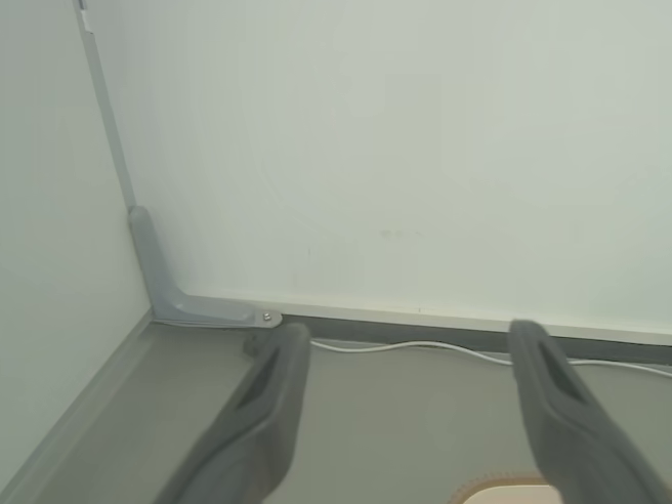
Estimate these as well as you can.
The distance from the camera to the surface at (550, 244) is 29 inches.
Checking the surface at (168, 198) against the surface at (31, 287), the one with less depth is the surface at (31, 287).
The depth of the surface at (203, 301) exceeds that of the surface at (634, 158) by 10 inches.
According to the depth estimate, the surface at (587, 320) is 32 inches from the camera.
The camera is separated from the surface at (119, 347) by 32 inches.
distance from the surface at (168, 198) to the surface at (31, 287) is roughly 10 inches
